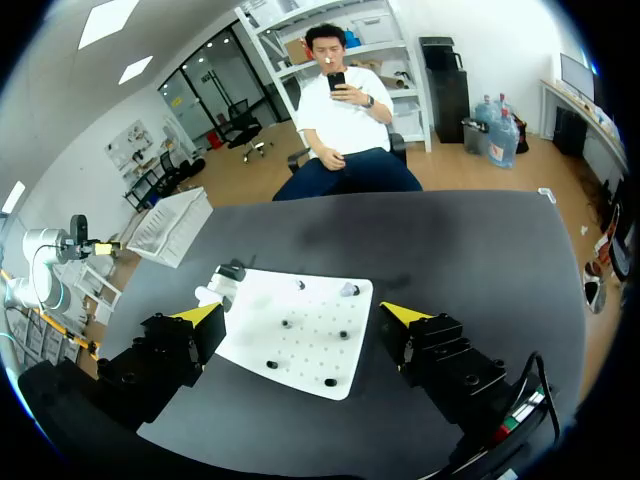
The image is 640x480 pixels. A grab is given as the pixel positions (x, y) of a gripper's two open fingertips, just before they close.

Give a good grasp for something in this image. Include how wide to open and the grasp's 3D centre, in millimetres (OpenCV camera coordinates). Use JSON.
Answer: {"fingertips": [[228, 283], [238, 265]], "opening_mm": 41, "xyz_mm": [-136, 75, 366]}

